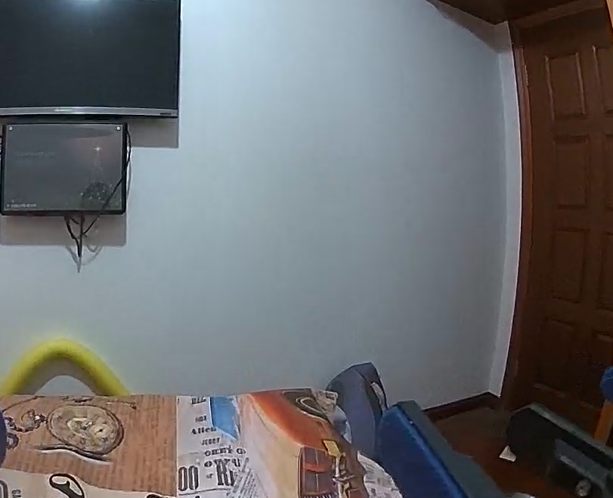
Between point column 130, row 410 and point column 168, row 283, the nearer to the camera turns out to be point column 130, row 410.
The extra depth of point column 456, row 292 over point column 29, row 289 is 2.9 ft.
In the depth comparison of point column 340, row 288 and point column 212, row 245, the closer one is point column 212, row 245.
